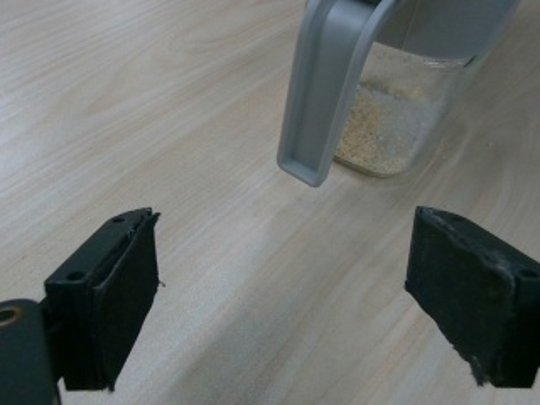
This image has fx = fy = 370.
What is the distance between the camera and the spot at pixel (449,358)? 13.9 centimeters
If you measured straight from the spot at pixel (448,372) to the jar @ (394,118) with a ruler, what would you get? 10.1 centimeters
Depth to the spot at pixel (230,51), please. 24.2 centimeters
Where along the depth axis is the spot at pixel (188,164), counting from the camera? 18.3 centimeters
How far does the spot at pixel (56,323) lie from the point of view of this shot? 6.3 centimeters
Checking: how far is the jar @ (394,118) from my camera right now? 15.8 centimeters
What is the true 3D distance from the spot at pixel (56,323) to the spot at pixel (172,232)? 9.8 centimeters
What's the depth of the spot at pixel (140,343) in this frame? 13.4 centimeters
